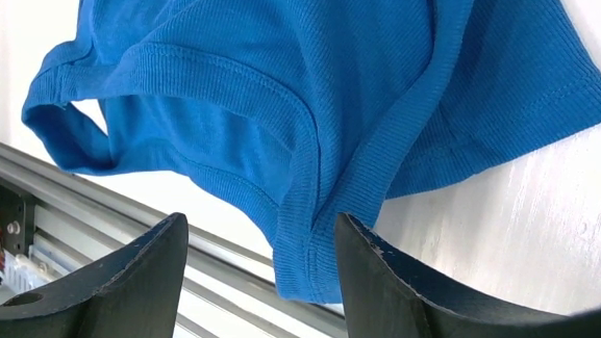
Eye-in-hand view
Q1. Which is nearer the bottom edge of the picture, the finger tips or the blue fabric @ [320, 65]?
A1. the finger tips

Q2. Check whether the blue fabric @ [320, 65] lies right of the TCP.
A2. yes

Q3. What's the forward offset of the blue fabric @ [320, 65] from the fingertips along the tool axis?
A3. 5.5 centimeters

